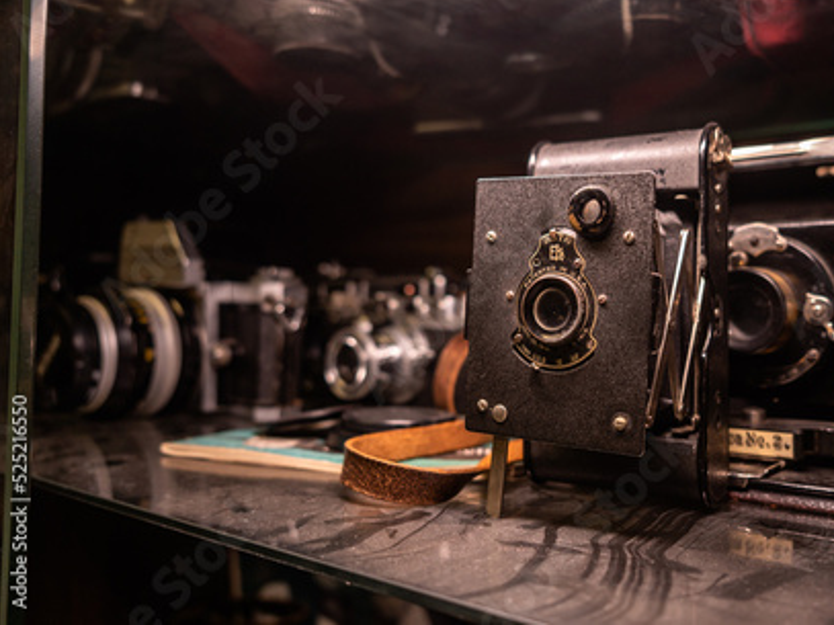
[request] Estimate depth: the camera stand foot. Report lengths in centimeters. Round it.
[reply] 39cm
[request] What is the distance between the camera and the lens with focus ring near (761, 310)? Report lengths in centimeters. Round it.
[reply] 46cm
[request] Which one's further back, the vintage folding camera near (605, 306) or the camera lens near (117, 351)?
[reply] The camera lens
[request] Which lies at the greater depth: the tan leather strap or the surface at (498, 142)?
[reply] The surface at (498, 142)
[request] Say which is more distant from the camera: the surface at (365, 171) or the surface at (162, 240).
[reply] The surface at (365, 171)
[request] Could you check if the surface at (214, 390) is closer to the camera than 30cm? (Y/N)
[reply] N
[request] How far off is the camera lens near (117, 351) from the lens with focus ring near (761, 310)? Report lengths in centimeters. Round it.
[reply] 34cm
